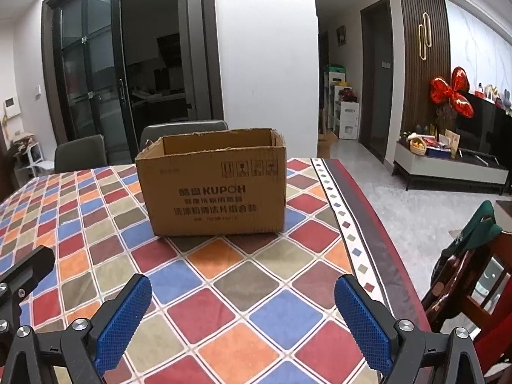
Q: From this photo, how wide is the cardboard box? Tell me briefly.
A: The estimated width of the cardboard box is 0.229 meters.
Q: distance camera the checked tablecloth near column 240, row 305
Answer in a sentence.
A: From where the picture was taken, the checked tablecloth is about 0.281 meters away.
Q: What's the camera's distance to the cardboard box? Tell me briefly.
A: The cardboard box sits 0.348 meters from the camera.
